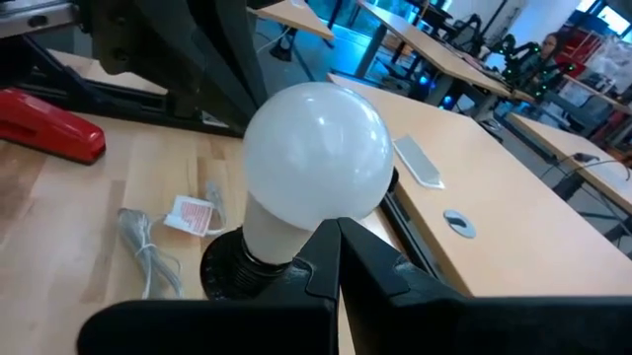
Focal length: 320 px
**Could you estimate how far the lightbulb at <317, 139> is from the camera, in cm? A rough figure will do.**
approx. 11 cm

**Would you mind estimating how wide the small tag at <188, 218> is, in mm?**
approx. 49 mm

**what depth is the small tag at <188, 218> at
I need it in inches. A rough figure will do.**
approx. 16 in

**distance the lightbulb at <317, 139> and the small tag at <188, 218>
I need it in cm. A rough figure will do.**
approx. 35 cm

